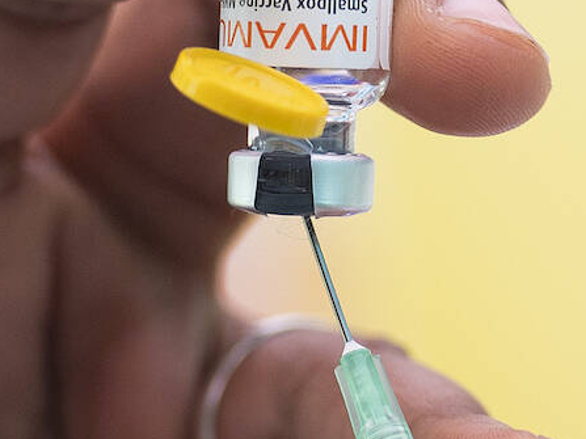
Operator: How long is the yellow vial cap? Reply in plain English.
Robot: It's 0.014 meters long.
